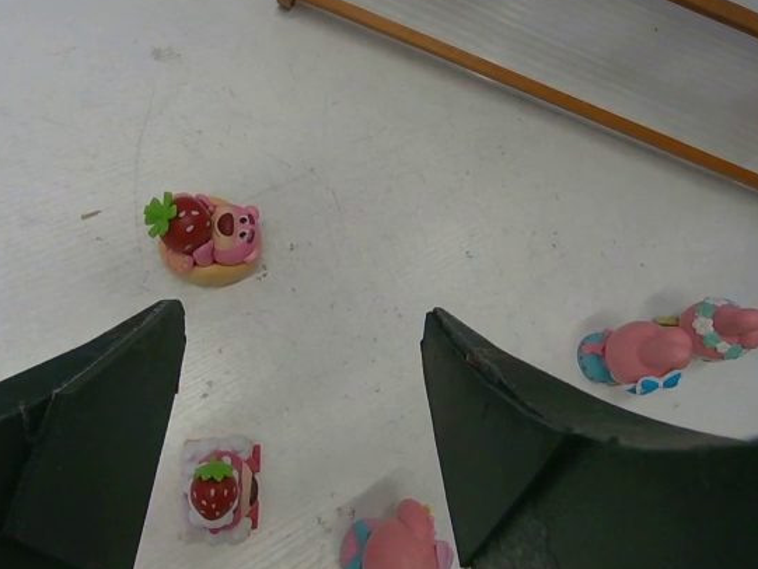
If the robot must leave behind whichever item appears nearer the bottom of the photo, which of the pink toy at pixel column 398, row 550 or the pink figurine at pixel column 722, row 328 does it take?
The pink figurine.

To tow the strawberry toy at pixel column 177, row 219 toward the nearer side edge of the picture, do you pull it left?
Yes.

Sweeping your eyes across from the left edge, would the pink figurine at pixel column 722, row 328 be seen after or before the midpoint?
After.

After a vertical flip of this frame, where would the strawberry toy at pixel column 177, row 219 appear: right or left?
Left.

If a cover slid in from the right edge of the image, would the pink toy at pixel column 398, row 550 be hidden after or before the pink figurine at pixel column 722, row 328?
After.

